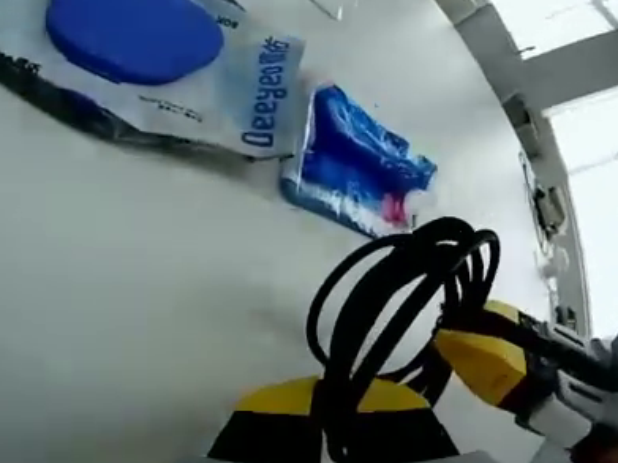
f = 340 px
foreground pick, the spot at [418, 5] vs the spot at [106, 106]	the spot at [106, 106]
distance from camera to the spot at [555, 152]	1879 mm
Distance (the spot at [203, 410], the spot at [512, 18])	3901 mm
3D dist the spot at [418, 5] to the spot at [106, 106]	676 mm
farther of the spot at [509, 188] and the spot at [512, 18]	the spot at [512, 18]
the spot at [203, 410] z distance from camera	126 mm
